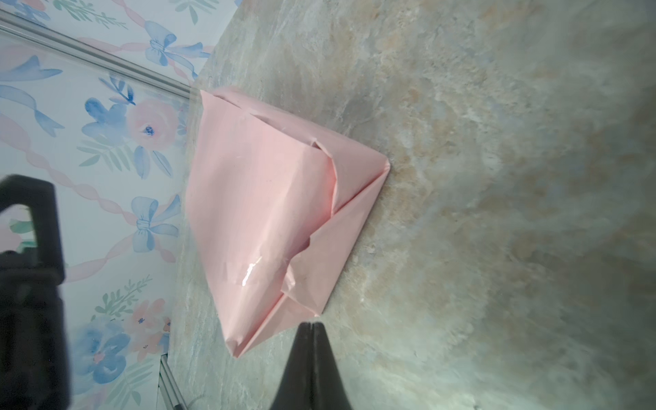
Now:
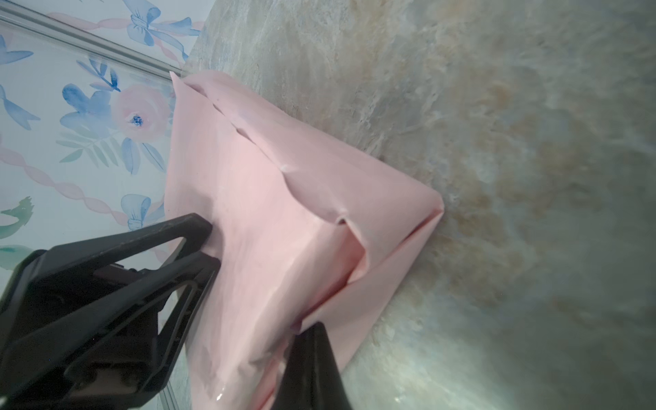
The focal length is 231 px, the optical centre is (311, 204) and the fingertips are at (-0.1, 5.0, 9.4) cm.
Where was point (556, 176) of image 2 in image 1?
[440, 139]
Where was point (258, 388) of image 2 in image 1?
[273, 281]
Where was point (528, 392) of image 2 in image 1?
[429, 269]
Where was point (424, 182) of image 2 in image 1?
[375, 153]
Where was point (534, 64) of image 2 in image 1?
[429, 76]
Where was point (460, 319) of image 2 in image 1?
[395, 236]
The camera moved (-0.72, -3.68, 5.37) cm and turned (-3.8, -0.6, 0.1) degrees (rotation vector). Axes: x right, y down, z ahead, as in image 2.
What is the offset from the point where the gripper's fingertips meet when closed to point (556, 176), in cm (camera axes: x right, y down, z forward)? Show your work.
Same point in image 1: (440, 139)
Lens distortion: small
Without the rotation = (440, 139) rotated by (3.8, 0.6, -0.1) degrees = (446, 121)
Parallax in x = 446 − 556 = -110 px
Pixels from centre = 446 − 311 = 135 px
Depth = (focal length × move right − pixels from centre × move ahead) / parallax = (231 × (-0.72) − 135 × 5.37) / (-110) = (-166.32 − 724.95) / (-110) = -891.27 / (-110) = 8.1 cm
Right of the camera = (x − centre x) × depth / focal length = (556 − 311) × 8.1 / 231 = 8.6 cm
Down from the camera = (y − centre y) × depth / focal length = (176 − 204) × 8.1 / 231 = -1.0 cm
Offset = (right, down, depth) − fingertips = (8.6, -1.0, 8.1) − (-0.1, 5.0, 9.4) = (8.7, -6.0, -1.3) cm
If I closed now, would that point be between the fingertips? no
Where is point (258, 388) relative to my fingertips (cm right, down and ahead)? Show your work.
Same point in image 1: (273, 281)
Lens distortion: small
Without the rotation = (273, 281) rotated by (3.8, 0.6, -0.1) degrees = (276, 264)
Parallax in y = 264 − 388 = -124 px
Pixels from centre = 264 − 204 = 60 px
Depth = (focal length × move down − pixels from centre × move ahead) / parallax = (231 × (-3.68) − 60 × 5.37) / (-124) = (-850.08 − 322.2) / (-124) = -1172.28 / (-124) = 9.5 cm
Right of the camera ≈ -2.1 cm
Down from the camera ≈ 7.0 cm
Offset = (right, down, depth) − fingertips = (-2.1, 7.0, 9.5) − (-0.1, 5.0, 9.4) = (-2.0, 2.0, 0.1) cm
If I closed now, would that point be between the fingertips? maybe
